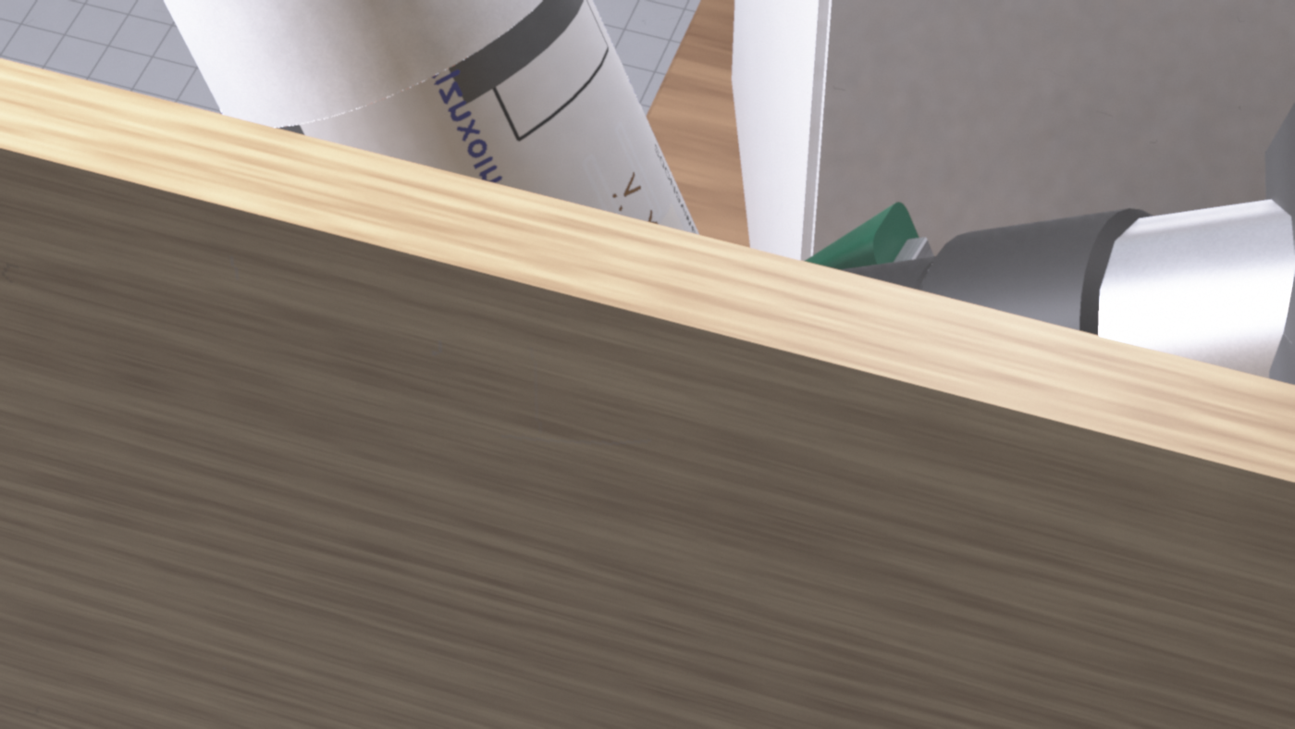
The spot at pixel column 739, row 134 sits 1237 mm from the camera.
The scene depth at the spot at pixel column 769, row 481 is 561 mm.
Comparing how far the spot at pixel column 860, row 234 and the spot at pixel column 1156, row 96 are from the camera, the farther is the spot at pixel column 1156, row 96.
Between the spot at pixel column 615, row 82 and the spot at pixel column 265, row 179, the greater distance from the camera belongs to the spot at pixel column 615, row 82.
The actual distance between the spot at pixel column 265, row 179 and the spot at pixel column 615, row 82 is close to 197 mm.
The spot at pixel column 769, row 481 and the spot at pixel column 860, row 234 sit about 240 mm from each other.
